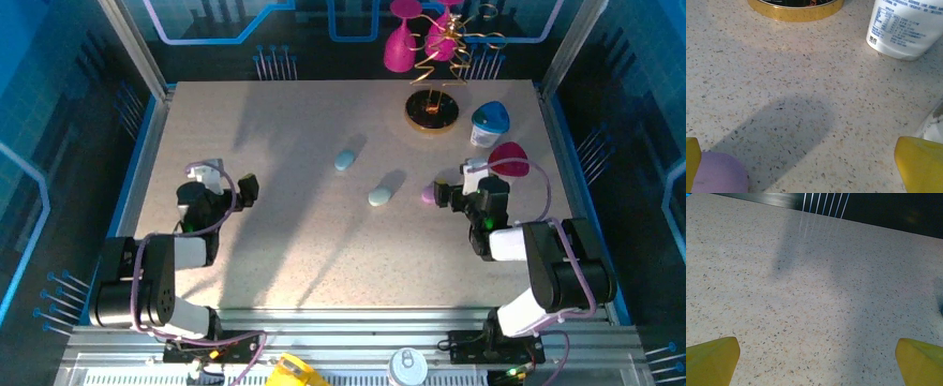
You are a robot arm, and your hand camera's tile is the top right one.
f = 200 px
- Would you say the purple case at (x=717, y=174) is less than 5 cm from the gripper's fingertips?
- no
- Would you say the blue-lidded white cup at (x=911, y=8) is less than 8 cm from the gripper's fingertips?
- no
